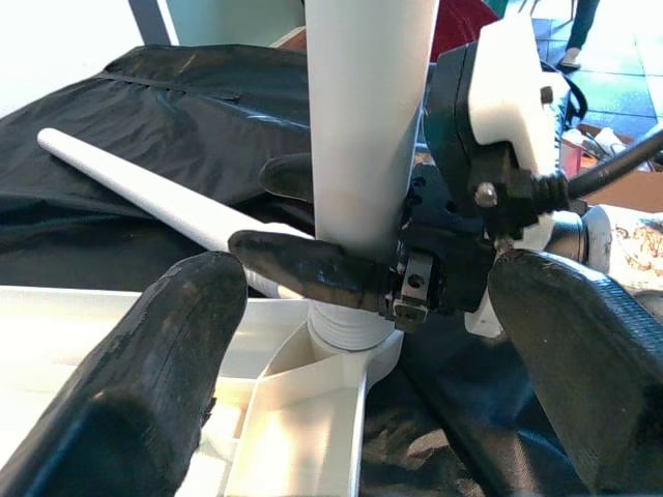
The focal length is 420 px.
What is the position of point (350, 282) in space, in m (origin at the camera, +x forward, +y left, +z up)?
(0.165, -0.006, -0.013)

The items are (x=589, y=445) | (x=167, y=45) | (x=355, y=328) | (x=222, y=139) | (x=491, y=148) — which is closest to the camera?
(x=589, y=445)

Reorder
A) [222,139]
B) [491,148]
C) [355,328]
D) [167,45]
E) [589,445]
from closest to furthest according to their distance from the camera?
[589,445]
[491,148]
[355,328]
[222,139]
[167,45]

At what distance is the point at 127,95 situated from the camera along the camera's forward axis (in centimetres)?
62.1

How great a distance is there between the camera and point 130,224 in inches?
14.89

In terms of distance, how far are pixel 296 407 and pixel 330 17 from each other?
0.185 m

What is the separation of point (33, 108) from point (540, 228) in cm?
67.0

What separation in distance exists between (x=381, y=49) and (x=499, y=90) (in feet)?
0.114

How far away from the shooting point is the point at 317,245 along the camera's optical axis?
0.172 m

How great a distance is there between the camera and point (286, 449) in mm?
209

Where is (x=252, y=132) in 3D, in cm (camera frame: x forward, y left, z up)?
(48.7, 9.6, 13.4)

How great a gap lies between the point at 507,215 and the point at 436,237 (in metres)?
0.033

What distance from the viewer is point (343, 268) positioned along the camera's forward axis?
166 mm

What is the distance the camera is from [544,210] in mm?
122

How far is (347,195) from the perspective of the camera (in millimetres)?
156

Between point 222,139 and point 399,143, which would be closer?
point 399,143

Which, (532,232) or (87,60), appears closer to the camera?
(532,232)

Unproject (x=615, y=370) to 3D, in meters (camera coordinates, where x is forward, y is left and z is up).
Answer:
(0.064, -0.043, -0.019)

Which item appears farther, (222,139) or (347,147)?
(222,139)

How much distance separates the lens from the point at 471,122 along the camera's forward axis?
0.115m

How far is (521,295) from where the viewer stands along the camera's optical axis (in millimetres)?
86

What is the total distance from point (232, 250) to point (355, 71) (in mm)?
96

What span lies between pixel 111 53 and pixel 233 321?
72.6 cm
